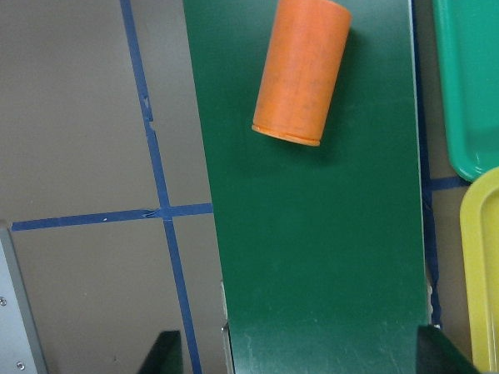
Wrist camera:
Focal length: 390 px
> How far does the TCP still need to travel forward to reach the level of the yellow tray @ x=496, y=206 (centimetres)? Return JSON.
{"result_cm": 15.9}
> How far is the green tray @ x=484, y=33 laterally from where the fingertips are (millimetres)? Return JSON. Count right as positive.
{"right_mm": 153}
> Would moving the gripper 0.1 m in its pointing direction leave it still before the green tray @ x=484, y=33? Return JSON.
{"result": true}
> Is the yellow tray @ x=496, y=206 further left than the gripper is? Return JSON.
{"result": false}
